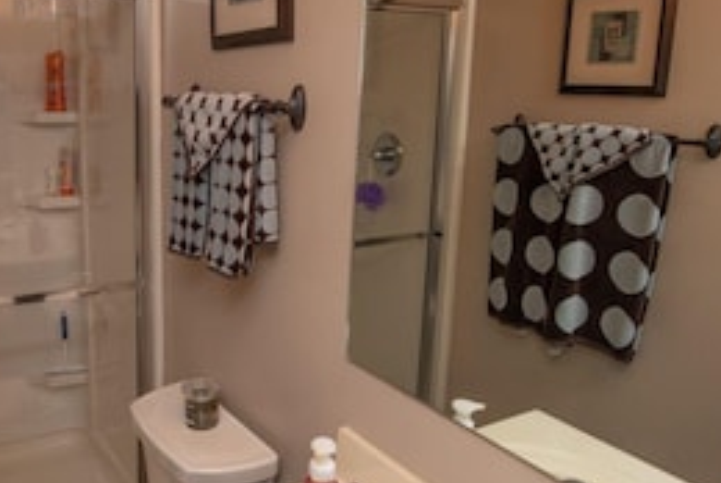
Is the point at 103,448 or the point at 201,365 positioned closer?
the point at 201,365

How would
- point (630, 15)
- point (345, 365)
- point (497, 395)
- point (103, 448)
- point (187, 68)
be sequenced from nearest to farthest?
1. point (630, 15)
2. point (497, 395)
3. point (345, 365)
4. point (187, 68)
5. point (103, 448)

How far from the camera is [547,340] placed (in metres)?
1.04

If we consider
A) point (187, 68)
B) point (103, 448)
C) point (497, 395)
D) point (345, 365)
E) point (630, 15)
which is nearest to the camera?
point (630, 15)

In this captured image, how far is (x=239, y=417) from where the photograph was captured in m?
1.66

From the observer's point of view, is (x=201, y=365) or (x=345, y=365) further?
(x=201, y=365)

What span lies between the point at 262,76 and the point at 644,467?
3.28 feet

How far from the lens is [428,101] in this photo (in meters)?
1.14

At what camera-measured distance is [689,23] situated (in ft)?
2.76

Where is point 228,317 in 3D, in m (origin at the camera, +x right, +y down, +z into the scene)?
(-0.35, 0.19, 1.72)

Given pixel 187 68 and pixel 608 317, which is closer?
pixel 608 317

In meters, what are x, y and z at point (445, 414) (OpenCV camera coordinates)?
(0.11, 0.26, 1.13)

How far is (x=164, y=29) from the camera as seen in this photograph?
191 centimetres

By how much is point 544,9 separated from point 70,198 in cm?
188

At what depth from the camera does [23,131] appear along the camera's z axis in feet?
7.25

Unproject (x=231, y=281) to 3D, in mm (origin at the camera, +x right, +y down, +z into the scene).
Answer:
(-334, 98, 1690)

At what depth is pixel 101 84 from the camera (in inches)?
85.4

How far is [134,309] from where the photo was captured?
7.24 feet

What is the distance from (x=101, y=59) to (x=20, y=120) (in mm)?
369

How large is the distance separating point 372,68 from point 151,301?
1252 millimetres

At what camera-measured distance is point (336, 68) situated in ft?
4.18

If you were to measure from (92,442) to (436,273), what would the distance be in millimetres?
1914

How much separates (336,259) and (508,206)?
1.22ft
